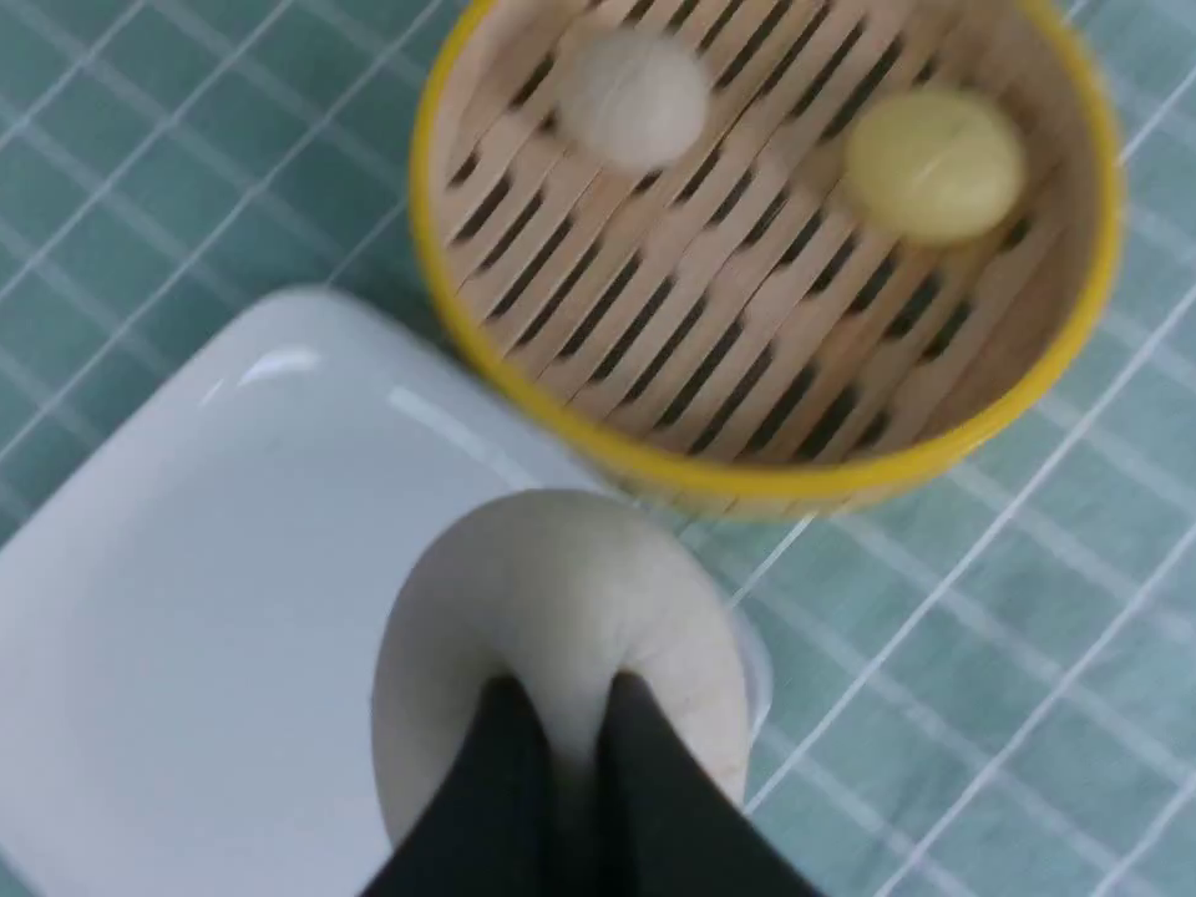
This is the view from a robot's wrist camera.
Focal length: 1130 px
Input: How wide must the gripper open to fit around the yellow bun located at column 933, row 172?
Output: ~2.2 in
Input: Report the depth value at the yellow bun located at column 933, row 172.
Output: ~13.8 in
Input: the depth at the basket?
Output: ~14.8 in
